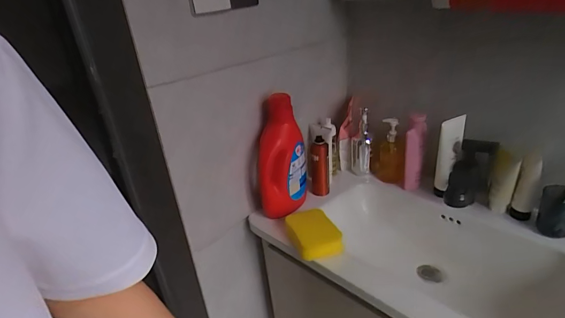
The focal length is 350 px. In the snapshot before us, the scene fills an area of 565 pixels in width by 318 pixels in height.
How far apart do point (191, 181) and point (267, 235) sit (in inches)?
8.54

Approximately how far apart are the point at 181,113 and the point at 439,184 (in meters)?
0.657

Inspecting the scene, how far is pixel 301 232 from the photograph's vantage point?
775 mm

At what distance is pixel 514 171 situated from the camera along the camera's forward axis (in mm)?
770

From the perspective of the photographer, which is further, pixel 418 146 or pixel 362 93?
pixel 362 93

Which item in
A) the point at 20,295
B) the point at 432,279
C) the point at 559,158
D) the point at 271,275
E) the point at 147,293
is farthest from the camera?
the point at 271,275

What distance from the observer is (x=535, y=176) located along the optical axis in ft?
2.467

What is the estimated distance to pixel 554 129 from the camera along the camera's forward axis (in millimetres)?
720

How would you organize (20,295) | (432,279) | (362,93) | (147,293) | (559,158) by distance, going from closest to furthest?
(20,295), (147,293), (559,158), (432,279), (362,93)

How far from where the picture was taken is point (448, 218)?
854 mm

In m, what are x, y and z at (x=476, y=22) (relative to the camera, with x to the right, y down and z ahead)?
(0.446, -0.313, 0.807)

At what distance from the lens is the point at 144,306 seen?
0.360 m

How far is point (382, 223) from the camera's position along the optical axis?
911 millimetres

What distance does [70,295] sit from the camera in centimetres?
23.9

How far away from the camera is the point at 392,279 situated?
0.712 metres

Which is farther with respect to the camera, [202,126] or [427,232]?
[427,232]

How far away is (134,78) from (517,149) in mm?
810

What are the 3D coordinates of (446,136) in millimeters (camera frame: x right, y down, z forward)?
(389, -54, 832)

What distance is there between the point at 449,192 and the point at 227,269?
1.868 ft

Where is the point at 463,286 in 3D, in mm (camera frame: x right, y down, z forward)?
(412, 290, 801)

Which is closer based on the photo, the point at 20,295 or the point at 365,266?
the point at 20,295

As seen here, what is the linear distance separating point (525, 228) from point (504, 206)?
60mm

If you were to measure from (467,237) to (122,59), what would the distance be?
0.832 m
